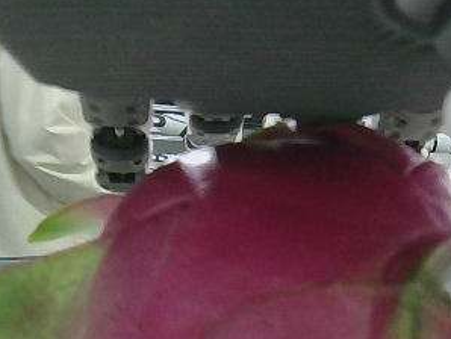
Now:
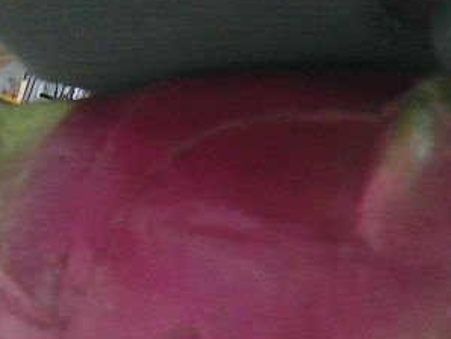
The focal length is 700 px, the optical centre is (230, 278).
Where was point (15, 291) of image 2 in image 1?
moved
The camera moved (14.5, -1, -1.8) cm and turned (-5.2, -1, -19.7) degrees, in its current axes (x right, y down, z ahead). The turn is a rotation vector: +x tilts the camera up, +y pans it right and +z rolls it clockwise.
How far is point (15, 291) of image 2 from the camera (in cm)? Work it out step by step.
In image 1: it moved, so can't triangulate
Estimated depth ≈ 10.8 cm
